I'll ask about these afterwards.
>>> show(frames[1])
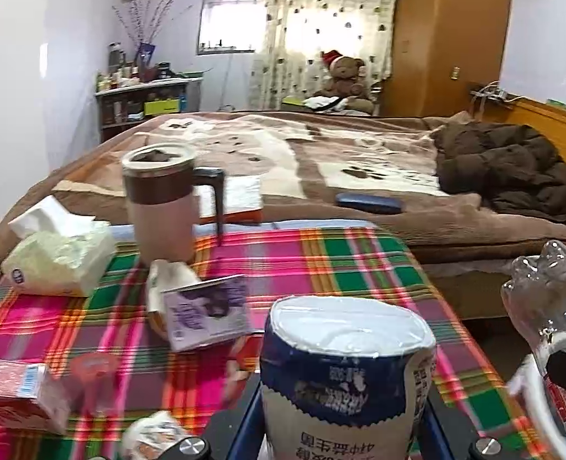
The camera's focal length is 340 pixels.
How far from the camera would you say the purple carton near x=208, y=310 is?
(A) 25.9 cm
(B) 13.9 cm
(A)
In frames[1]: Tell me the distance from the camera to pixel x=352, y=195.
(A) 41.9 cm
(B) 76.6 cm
(B)
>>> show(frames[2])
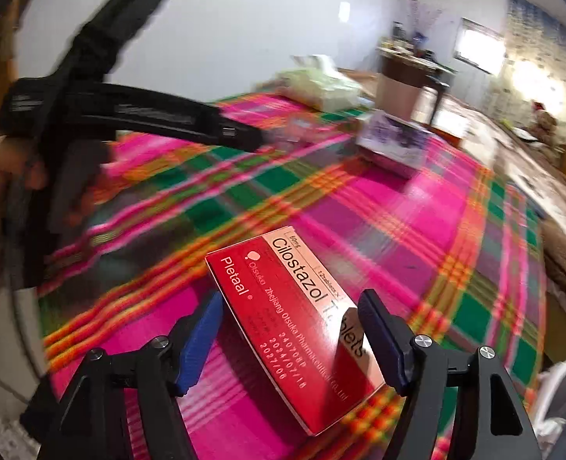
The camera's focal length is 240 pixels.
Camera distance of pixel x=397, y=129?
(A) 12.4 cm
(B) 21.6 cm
(B)
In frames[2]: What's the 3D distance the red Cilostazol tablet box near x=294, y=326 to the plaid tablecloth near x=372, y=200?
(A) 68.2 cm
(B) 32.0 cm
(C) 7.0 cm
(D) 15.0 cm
(D)
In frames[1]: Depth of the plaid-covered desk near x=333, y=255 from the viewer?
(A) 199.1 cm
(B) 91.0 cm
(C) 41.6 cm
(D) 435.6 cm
(C)
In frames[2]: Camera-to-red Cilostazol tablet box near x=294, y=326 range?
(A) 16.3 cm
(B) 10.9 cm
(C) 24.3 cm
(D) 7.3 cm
(B)
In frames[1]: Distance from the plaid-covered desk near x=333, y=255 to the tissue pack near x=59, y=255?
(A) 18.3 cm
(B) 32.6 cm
(B)
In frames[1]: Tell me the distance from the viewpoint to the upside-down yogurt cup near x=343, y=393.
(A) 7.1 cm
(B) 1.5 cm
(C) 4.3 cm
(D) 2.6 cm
(A)
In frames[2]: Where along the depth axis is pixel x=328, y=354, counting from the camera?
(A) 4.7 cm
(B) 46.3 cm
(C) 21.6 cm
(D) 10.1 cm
(D)
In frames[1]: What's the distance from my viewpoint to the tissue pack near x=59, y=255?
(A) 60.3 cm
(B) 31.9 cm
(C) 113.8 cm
(B)
